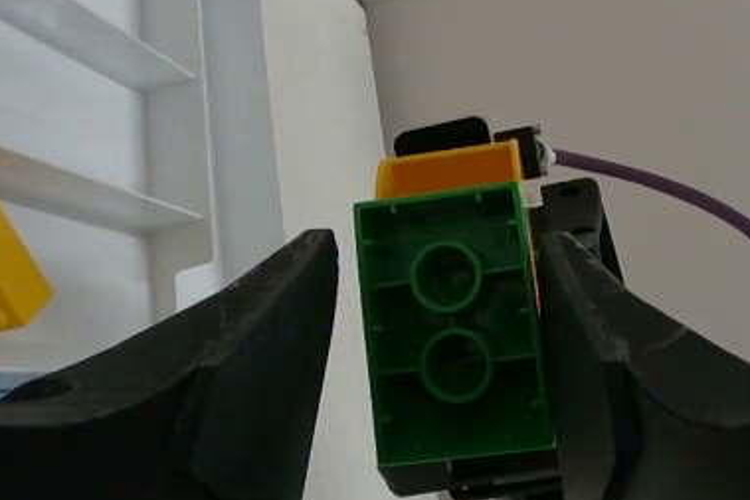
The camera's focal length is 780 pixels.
Q: Compute the real length of the green lego. I need it in metres.
A: 0.048 metres.
Q: For my lab report, what is the width of the green lego in metres?
A: 0.032 metres.
Q: How far is the green lego from where the picture was taken in metres?
A: 0.146 metres.
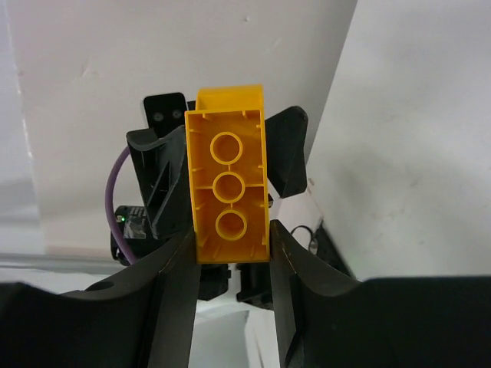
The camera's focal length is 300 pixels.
Q: Compute the real length of the yellow lego. I need it in metres.
A: 0.076 metres.
Q: For my lab report, what is the width of the yellow lego in metres?
A: 0.031 metres.
Q: How far is the yellow lego from where the picture was taken in metres?
A: 0.121 metres.
